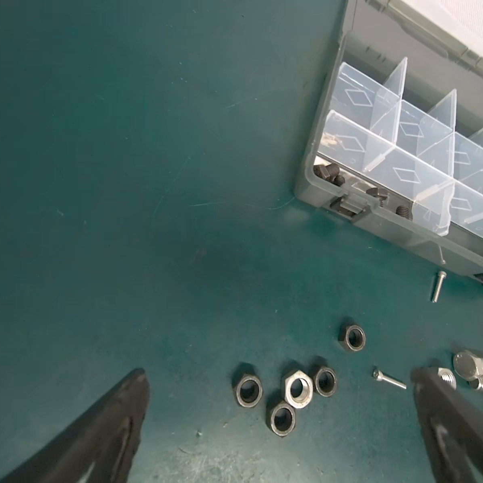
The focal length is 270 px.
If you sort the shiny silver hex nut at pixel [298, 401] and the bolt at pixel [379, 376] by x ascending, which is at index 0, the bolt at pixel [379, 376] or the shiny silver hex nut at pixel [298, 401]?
the shiny silver hex nut
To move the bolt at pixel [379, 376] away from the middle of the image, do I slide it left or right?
right
